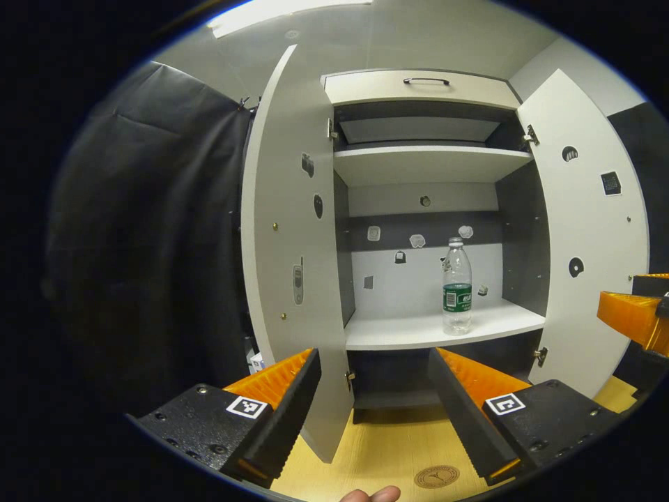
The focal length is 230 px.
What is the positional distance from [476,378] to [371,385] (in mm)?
518

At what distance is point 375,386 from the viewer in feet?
1.574

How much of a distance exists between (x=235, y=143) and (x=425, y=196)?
727 millimetres

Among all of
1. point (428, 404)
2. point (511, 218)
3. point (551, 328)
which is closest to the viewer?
point (551, 328)

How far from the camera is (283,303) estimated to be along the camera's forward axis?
0.202 meters

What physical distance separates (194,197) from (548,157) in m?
0.910

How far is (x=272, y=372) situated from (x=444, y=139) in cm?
78.6

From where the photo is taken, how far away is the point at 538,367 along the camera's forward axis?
0.895 ft

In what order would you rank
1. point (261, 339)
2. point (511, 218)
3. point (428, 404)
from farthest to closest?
point (511, 218), point (428, 404), point (261, 339)

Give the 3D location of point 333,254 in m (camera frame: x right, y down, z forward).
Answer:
(-0.002, 0.006, 0.391)

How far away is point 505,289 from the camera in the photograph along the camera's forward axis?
0.541 metres

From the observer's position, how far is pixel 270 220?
0.191 metres

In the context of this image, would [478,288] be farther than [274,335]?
Yes

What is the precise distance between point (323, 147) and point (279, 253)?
10.23 inches

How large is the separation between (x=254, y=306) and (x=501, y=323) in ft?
1.637

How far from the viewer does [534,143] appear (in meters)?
0.276

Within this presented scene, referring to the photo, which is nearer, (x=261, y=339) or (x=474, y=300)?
(x=261, y=339)

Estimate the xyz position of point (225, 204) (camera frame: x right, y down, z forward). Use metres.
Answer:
(-0.380, -0.177, 0.688)

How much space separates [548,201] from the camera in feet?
0.941

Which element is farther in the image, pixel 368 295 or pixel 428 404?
pixel 368 295

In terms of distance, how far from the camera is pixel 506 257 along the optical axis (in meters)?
0.538

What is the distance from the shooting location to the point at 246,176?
0.170 metres

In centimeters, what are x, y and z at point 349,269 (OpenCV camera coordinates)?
(4.2, 5.9, 62.8)
